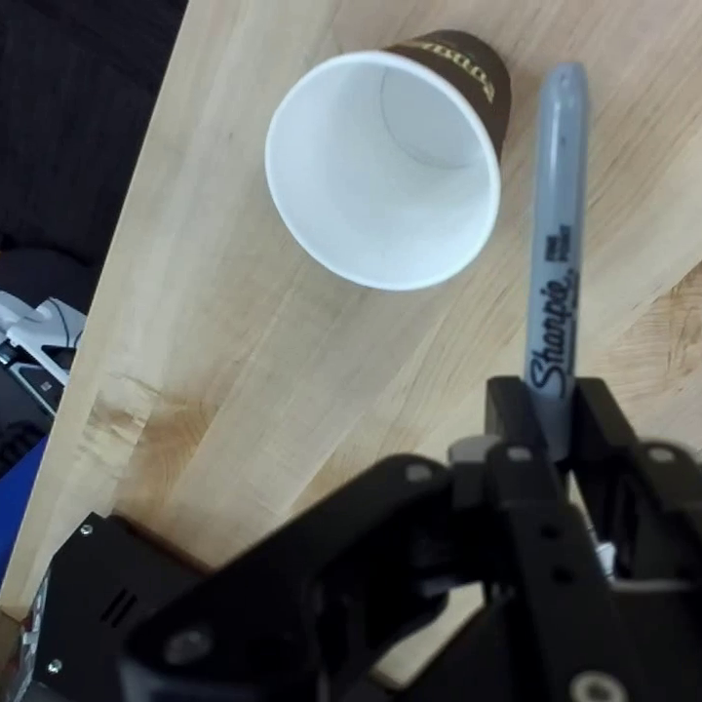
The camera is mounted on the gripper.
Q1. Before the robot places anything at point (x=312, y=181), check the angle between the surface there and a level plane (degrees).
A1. 76 degrees

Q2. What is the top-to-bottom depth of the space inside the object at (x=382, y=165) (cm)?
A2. 10.1 cm

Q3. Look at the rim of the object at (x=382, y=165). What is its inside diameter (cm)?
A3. 8.2 cm

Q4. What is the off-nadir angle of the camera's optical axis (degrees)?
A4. 42 degrees

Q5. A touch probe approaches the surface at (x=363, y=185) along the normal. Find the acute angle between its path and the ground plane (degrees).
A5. 2 degrees

